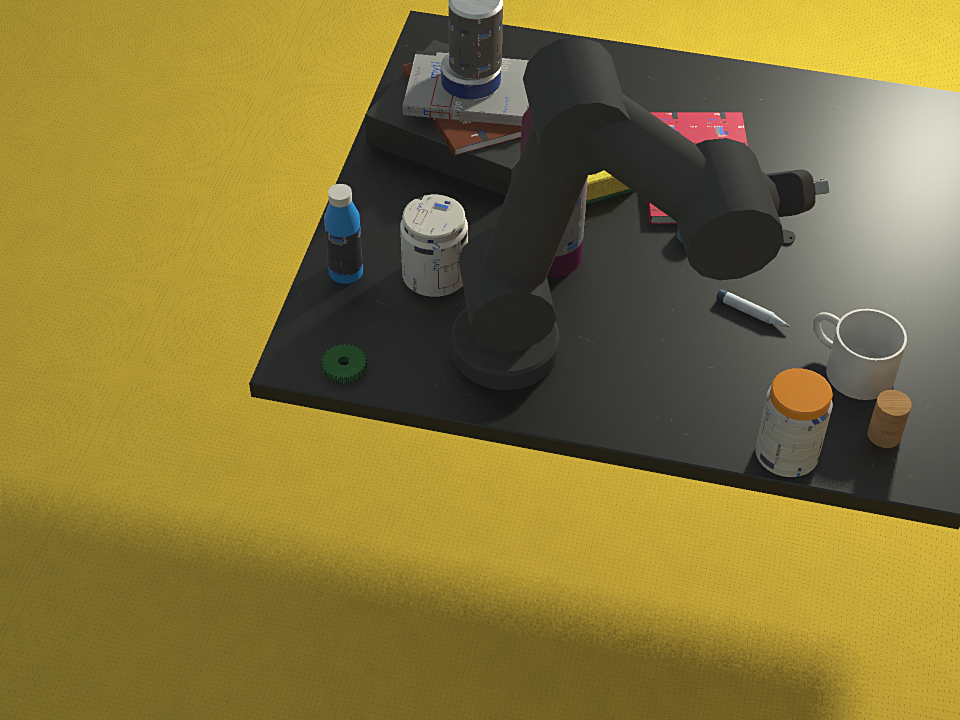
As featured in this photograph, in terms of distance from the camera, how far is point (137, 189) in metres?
3.33

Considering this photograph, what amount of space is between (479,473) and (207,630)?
0.55 meters

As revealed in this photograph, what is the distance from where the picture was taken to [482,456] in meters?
2.88

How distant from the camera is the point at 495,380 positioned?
2034mm

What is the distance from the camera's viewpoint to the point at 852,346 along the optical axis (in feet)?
6.87

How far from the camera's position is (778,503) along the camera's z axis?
281.9 cm

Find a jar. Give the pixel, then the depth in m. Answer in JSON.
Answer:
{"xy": [433, 244], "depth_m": 2.084}

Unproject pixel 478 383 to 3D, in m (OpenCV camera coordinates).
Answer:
(-0.002, 0.030, 2.051)

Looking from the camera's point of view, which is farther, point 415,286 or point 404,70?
point 404,70

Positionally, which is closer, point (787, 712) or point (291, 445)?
point (787, 712)

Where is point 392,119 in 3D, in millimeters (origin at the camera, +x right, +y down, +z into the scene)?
(-124, -341, 2310)

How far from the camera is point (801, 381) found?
74.94 inches

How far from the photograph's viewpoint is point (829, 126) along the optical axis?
7.846 feet

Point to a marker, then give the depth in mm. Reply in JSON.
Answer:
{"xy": [749, 308], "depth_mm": 2129}

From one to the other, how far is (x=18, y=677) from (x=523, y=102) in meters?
1.21

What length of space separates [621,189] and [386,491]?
0.81m

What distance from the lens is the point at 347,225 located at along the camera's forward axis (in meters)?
2.10

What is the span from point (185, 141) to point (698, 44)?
3.810 ft

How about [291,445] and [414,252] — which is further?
[291,445]
